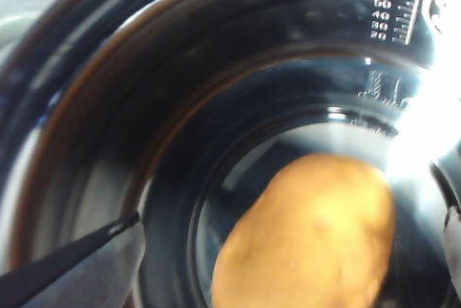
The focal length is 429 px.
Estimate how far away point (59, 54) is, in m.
0.151
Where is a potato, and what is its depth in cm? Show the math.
Pixel: (306, 248)
Endpoints: (218, 254), (384, 277)
Span in pixels = √((384 − 218)² + (277 − 254)²) = 168 px
Physical span ≈ 6.2 cm
Depth = focal length × physical span ÷ span in pixels = 429 × 6.2 ÷ 168 = 15.8 cm
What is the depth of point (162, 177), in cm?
20.2
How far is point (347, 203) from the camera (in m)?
0.150
